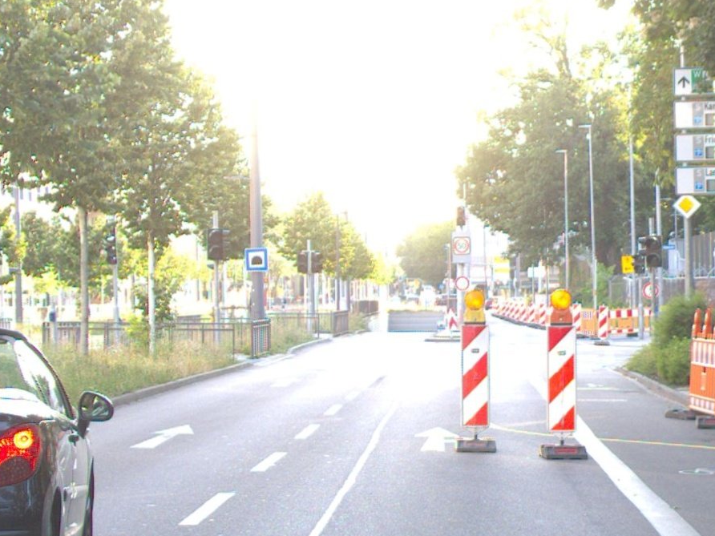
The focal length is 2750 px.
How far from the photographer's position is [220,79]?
184ft

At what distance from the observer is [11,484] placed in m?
11.3

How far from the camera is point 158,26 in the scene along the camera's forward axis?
45873mm

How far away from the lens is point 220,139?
55.6m

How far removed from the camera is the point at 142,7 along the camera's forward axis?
45.8 metres

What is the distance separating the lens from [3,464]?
35.9 ft
